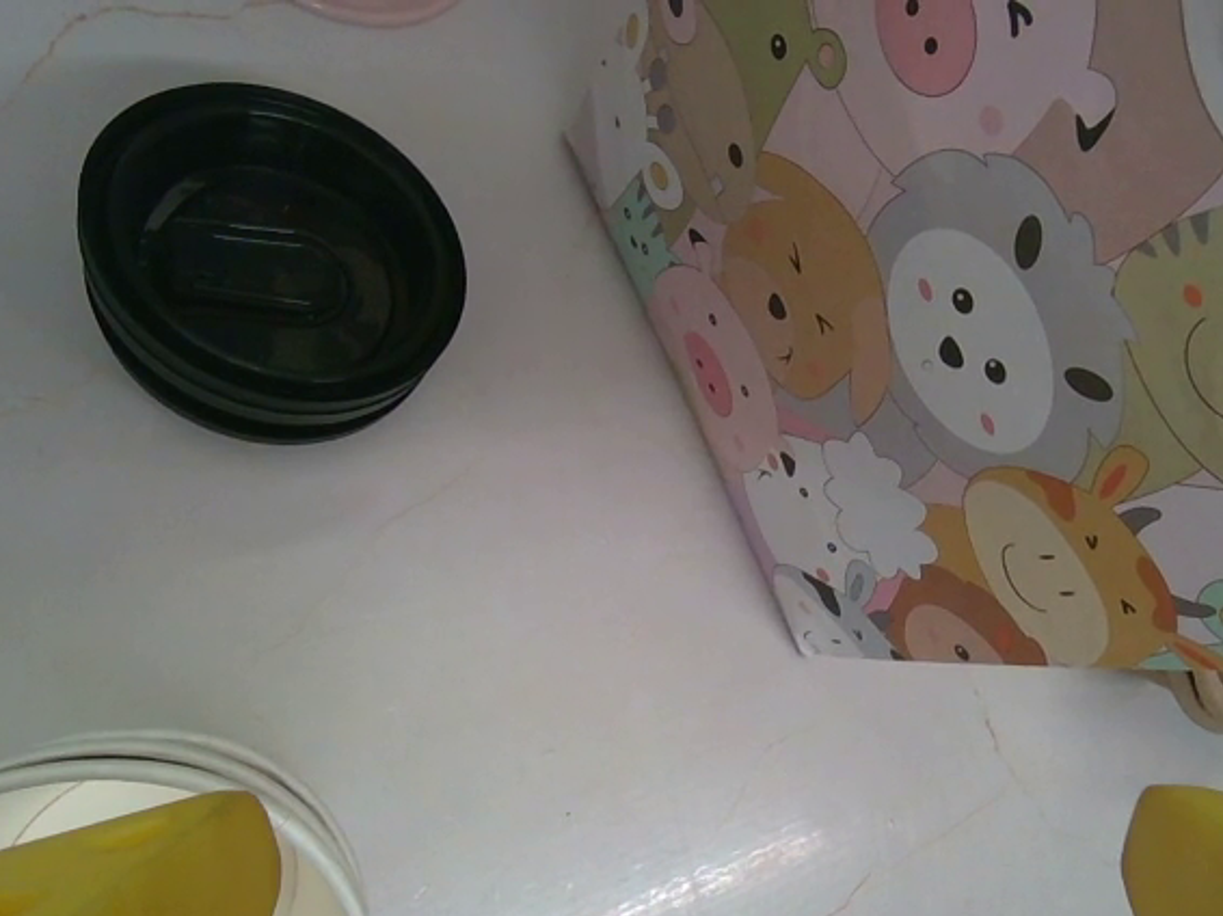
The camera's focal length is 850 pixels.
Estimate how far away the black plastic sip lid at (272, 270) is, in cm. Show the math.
Physical size ≈ 9.3 cm
Edge pixels: (272, 89), (272, 441)
Apparent size = 441 − 89 = 352 px
Depth = focal length × physical size ÷ apparent size = 850 × 9.3 ÷ 352 = 22.5 cm
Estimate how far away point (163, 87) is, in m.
0.247
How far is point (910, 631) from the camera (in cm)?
24.4
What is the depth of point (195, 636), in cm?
23.4
